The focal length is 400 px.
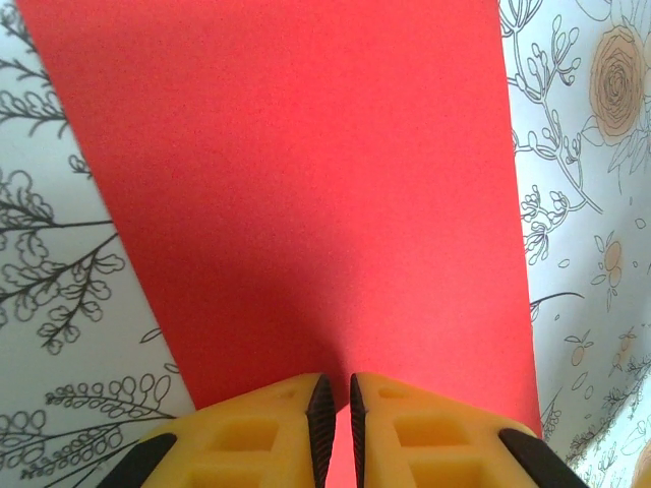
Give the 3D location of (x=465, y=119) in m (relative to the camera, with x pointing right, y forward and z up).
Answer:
(0.036, 0.104, 0.033)

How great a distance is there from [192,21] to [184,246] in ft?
0.128

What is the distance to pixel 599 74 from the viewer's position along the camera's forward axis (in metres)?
0.135

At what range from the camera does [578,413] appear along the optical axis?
0.161 m

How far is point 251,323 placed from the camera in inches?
3.19

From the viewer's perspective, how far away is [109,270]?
6.7cm

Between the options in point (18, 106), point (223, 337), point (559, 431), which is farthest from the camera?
point (559, 431)

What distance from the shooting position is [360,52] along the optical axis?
0.085 metres

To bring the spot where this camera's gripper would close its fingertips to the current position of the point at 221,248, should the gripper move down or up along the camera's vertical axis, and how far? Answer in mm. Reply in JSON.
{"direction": "up", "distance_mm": 34}

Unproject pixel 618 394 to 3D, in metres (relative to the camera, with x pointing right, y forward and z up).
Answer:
(0.133, 0.179, -0.069)

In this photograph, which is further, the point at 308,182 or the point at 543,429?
the point at 543,429

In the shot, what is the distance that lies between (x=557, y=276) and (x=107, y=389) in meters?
0.140

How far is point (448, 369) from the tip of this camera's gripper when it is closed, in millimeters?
39

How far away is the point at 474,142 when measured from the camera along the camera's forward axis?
10.7 cm

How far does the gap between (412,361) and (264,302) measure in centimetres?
4.7

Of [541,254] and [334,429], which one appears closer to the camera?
[334,429]

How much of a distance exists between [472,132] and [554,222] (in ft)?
0.170

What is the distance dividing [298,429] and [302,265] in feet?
0.108

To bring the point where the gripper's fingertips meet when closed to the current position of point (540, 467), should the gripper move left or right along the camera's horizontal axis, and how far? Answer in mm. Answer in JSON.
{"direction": "right", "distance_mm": 27}

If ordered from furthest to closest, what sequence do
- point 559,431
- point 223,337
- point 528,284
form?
point 559,431
point 528,284
point 223,337

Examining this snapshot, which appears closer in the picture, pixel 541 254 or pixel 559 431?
pixel 541 254

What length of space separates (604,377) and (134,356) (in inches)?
7.33

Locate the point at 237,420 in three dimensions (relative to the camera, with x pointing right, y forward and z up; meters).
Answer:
(-0.016, 0.070, -0.031)

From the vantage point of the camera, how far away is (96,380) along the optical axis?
6.8 centimetres

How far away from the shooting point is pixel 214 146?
0.238ft

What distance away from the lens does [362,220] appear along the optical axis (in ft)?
0.301

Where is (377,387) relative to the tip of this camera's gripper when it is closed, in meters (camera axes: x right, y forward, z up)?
(0.008, -0.015, 0.006)
